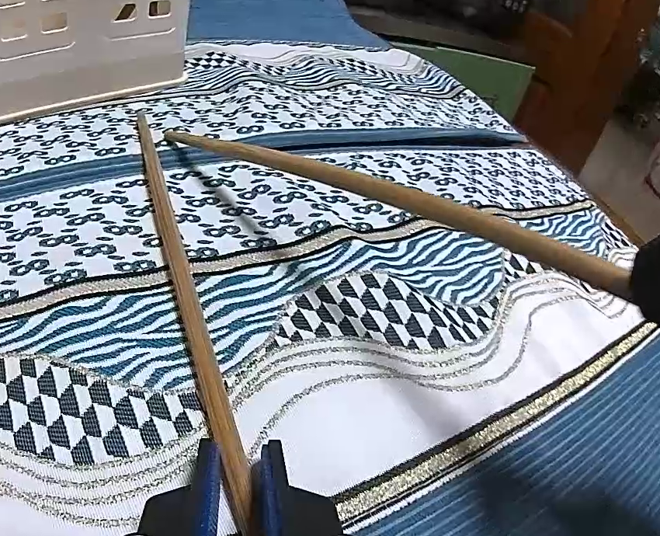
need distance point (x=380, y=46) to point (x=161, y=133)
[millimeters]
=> Approximately 307 mm
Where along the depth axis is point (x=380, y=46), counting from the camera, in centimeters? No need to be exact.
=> Approximately 45 cm
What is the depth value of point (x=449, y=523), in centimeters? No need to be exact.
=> Approximately 13 cm
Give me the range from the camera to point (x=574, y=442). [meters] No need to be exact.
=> Approximately 0.16 m
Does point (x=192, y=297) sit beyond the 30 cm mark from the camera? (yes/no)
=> No
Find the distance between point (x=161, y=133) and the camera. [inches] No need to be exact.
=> Approximately 9 in
